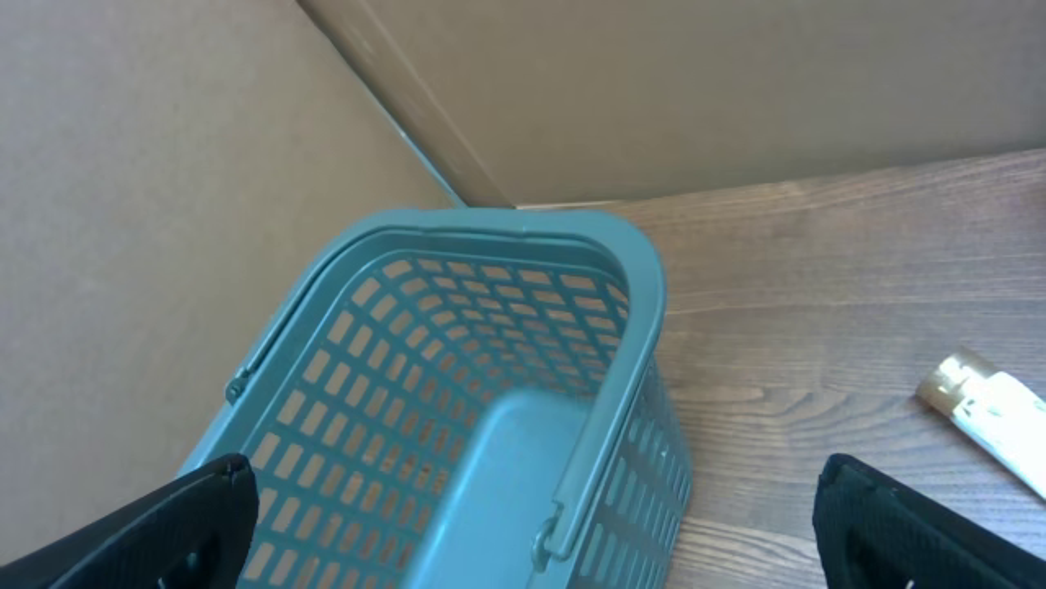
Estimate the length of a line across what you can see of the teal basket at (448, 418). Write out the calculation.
Actual span ~ 31.2 cm
Edge pixels: (227, 400), (667, 397)
Span in pixels = sqrt((667 - 227)**2 + (400 - 397)**2) = 440 px
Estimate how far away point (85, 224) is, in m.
0.469
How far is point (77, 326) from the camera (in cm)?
46.0
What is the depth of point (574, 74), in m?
0.602
